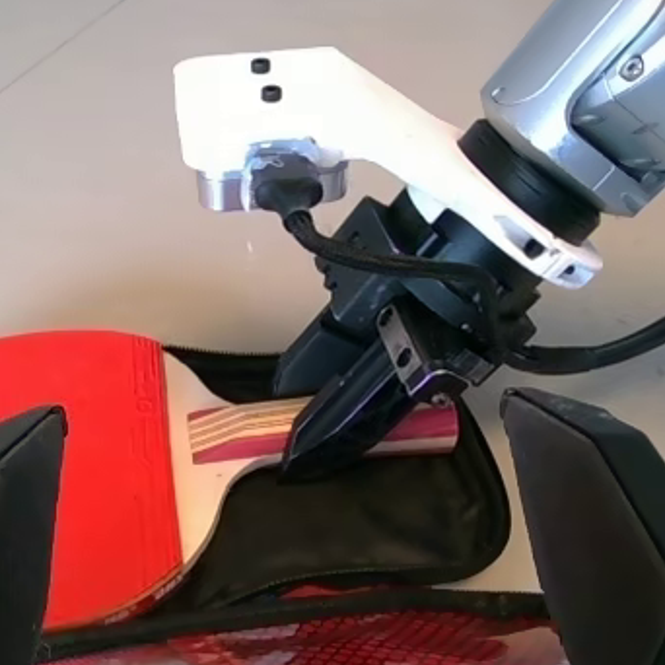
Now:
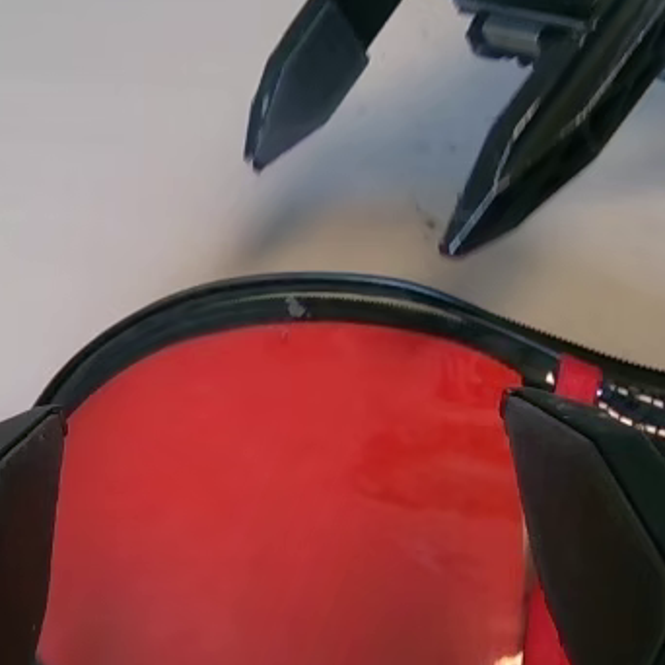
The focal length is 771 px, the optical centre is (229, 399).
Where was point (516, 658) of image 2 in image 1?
out of view
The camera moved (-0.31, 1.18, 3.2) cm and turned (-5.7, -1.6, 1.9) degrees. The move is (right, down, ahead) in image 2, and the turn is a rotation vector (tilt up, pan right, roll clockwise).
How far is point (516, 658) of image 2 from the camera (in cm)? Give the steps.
In image 1: out of view, so can't triangulate
Estimated depth: about 18.7 cm
